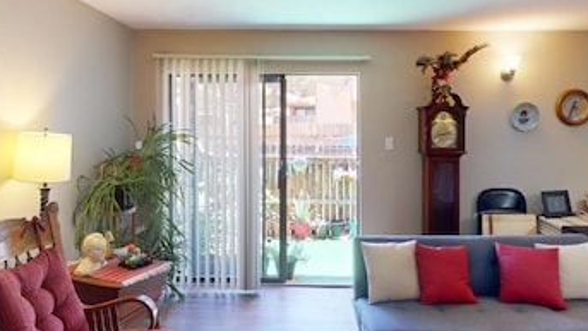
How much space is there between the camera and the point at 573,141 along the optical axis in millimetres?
3887

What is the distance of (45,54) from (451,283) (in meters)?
2.94

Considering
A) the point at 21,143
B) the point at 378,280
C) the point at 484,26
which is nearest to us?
the point at 21,143

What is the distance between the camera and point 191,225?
13.1 ft

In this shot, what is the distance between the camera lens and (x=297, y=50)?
12.8 ft

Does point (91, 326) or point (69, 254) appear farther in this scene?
point (69, 254)

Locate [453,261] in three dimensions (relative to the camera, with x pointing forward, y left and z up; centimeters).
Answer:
(277, -104, -61)

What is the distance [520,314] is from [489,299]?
0.27 metres

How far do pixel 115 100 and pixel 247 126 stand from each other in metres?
1.15

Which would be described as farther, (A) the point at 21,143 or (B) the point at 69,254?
(B) the point at 69,254

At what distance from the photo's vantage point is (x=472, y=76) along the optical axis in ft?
12.8

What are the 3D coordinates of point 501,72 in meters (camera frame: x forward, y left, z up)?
(3.86, -1.97, 0.88)

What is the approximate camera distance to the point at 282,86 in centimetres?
403

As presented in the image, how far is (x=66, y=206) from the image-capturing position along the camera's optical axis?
9.81ft

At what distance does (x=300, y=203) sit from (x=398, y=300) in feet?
5.42

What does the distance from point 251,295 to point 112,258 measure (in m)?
1.44

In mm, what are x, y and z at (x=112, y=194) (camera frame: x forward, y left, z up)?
(3157, 1310, -195)

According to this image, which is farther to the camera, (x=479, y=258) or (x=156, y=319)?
(x=479, y=258)

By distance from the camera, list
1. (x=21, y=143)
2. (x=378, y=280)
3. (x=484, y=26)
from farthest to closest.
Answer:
1. (x=484, y=26)
2. (x=378, y=280)
3. (x=21, y=143)

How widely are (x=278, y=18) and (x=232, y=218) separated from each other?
185 centimetres

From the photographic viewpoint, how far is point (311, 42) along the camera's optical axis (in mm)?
3889

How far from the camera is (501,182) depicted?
13.0 ft

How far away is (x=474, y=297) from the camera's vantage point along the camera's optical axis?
2.73 meters
